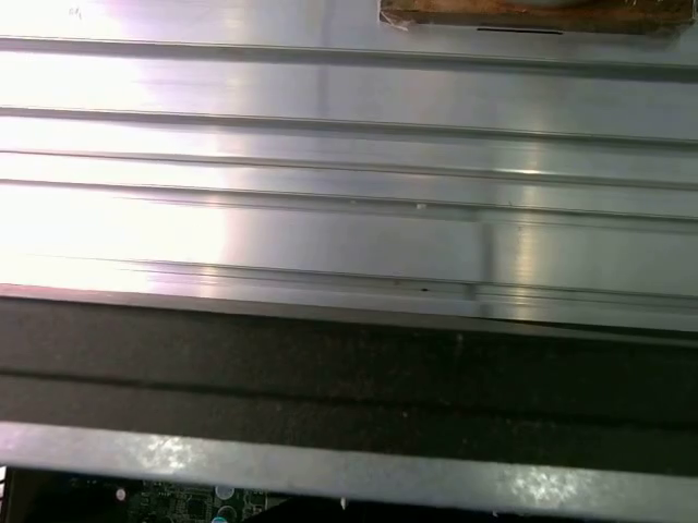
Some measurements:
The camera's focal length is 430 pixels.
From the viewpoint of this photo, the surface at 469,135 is 0.201 meters away.
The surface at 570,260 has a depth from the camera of 0.202 meters.
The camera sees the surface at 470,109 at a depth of 0.201 meters.
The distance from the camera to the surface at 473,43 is 0.199 meters.
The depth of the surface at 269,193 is 0.205 meters.
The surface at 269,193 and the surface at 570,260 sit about 0.145 meters from each other.
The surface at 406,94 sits 0.202 meters from the camera.
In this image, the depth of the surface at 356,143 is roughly 0.202 meters.
